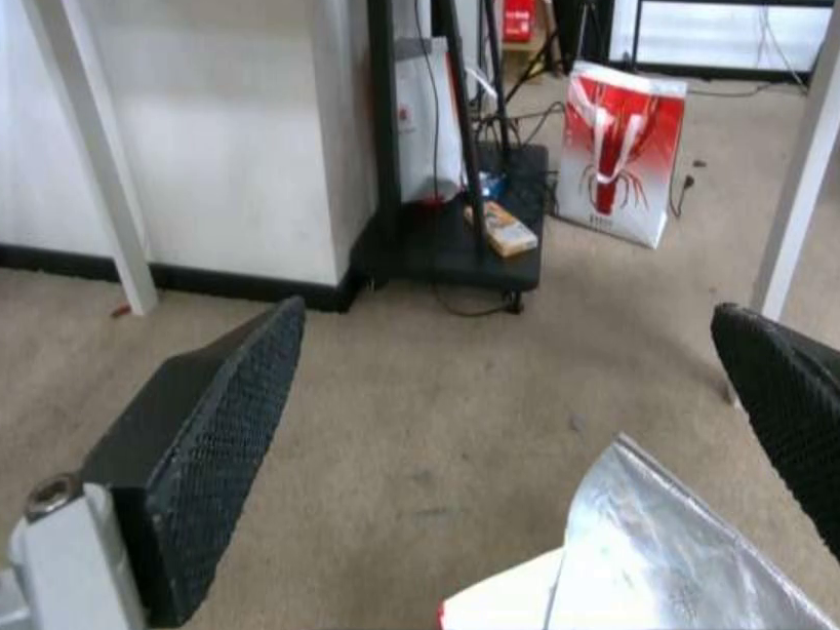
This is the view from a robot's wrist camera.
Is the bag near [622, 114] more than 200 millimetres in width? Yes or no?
yes
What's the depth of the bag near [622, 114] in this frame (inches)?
Somewhere near 47.5 inches.
